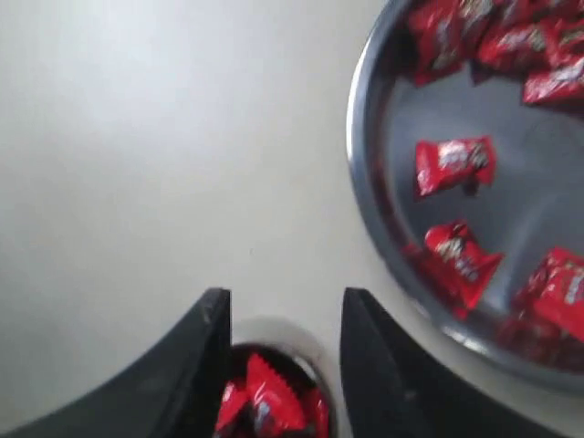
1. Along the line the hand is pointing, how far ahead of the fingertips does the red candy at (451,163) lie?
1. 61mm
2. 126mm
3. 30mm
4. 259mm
2
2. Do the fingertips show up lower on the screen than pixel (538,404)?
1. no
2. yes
1
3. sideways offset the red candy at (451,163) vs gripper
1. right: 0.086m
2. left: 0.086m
1
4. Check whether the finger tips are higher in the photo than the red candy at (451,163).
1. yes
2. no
2
